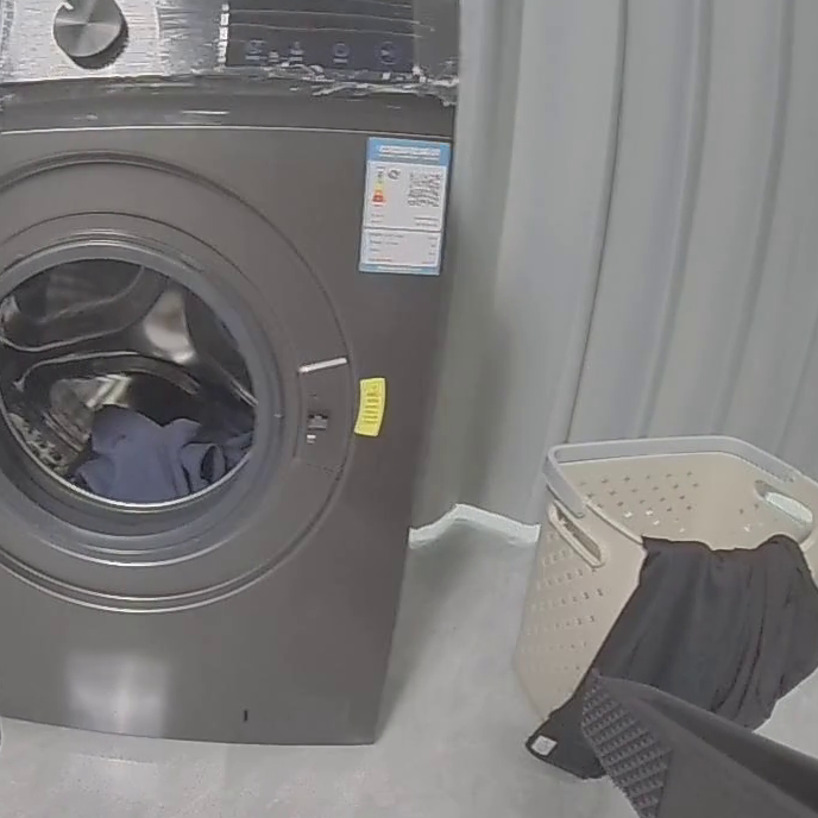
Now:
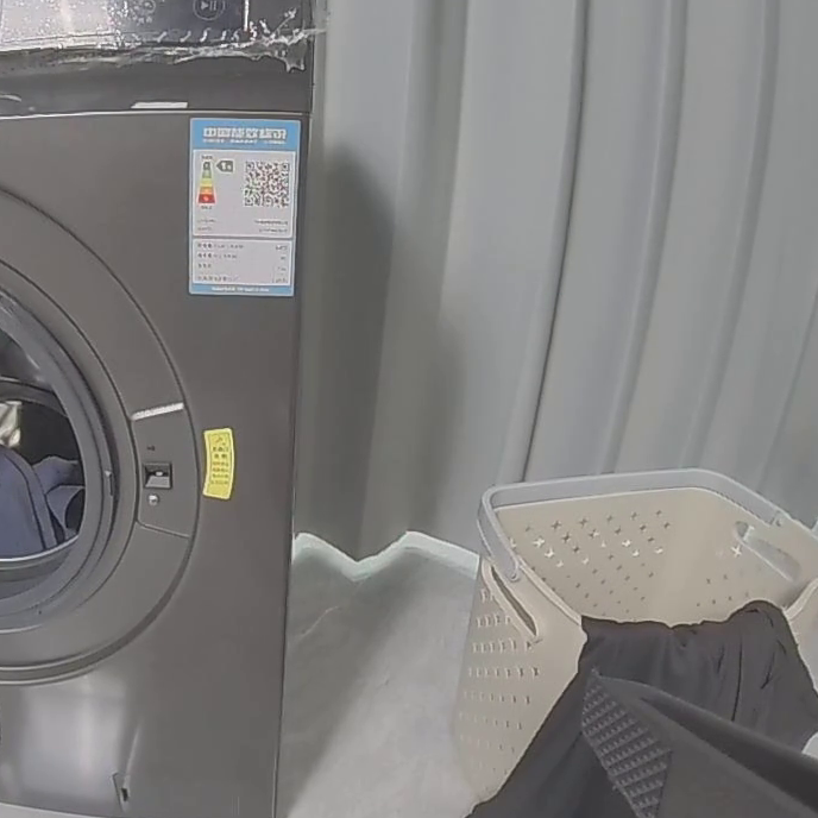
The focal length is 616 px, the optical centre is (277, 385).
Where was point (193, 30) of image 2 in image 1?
[377, 71]
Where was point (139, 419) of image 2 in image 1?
[307, 370]
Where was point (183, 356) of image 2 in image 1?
[350, 319]
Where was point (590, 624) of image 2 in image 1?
[649, 543]
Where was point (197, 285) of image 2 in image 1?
[366, 265]
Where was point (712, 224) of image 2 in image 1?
[731, 226]
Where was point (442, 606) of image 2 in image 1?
[495, 566]
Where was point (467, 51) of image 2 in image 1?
[520, 72]
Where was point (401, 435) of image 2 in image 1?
[458, 412]
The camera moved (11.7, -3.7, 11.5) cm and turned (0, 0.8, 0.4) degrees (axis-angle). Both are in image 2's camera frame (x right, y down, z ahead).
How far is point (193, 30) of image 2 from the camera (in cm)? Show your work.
Match in image 1: (377, 71)
Lens distortion: too large to triangulate
Estimated depth ≈ 32.6 cm
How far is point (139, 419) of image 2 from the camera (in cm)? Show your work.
Match in image 1: (307, 370)
Lens distortion: small
With the camera's turn undone = (307, 370) rotated by (0, -0.8, -0.4) degrees = (298, 370)
Shift in x = 298 − 139 = 159 px
Pixels from centre = 298 − 277 = 21 px
Depth = (focal length × move right − pixels from centre × move ahead) / shift = (616 × 11.7 − 21 × 11.5) / 159 = (7207.2 − 241.5) / 159 = 6965.7 / 159 = 43.8 cm
